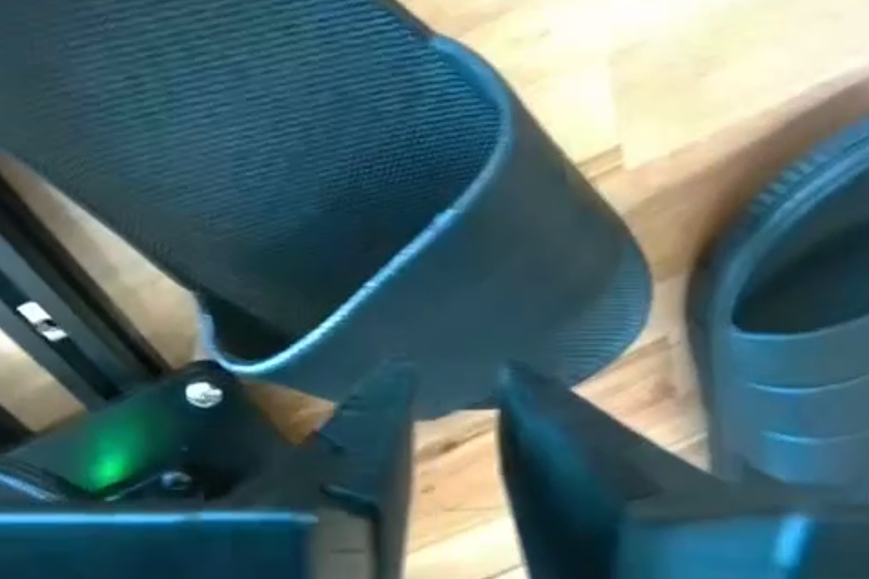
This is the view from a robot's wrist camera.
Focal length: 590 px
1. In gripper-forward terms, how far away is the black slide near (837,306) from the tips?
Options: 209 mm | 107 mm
107 mm
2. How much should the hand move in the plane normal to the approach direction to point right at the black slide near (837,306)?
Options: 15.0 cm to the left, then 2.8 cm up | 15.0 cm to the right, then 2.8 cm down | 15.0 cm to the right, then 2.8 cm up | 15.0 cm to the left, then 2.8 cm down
15.0 cm to the right, then 2.8 cm down
